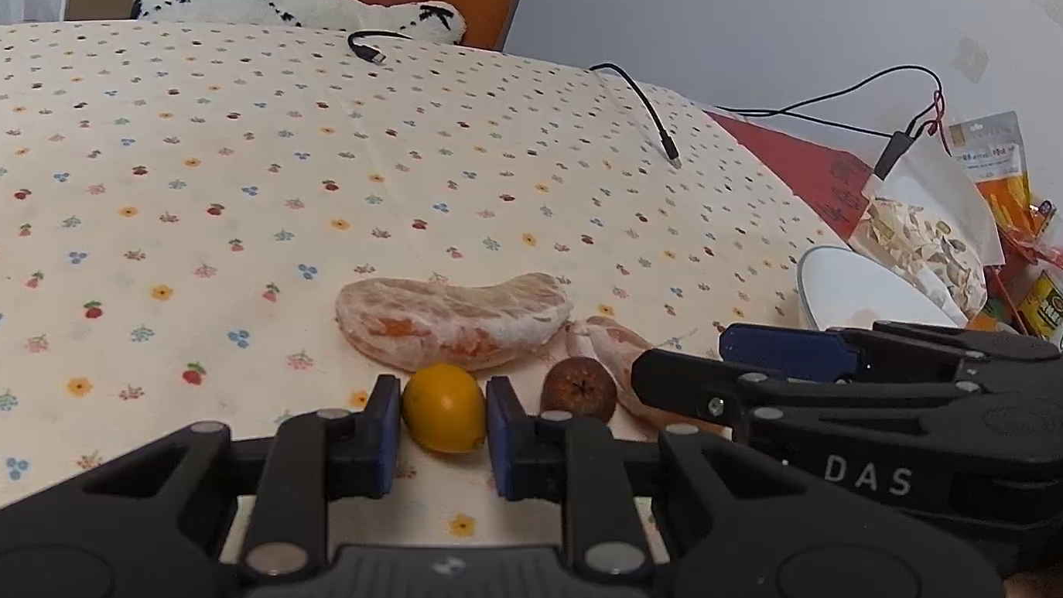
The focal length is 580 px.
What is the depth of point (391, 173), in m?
0.283
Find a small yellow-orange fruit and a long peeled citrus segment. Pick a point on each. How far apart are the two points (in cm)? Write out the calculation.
Small yellow-orange fruit: at (444, 418), depth ≈ 14.9 cm
Long peeled citrus segment: at (454, 322), depth ≈ 17.9 cm
Difference across the image ≈ 2.3 cm
Depth difference = 17.9 − 14.9 = 3.0 cm
Straight-line distance = √(difference across the image² + depth difference²) = √(2.3² + 3.0²) = 3.8 cm
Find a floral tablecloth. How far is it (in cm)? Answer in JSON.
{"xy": [145, 171], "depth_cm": 23.1}
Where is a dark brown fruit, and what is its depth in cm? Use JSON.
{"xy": [579, 387], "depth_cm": 17.2}
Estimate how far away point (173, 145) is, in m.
0.252
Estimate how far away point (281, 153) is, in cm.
27.1
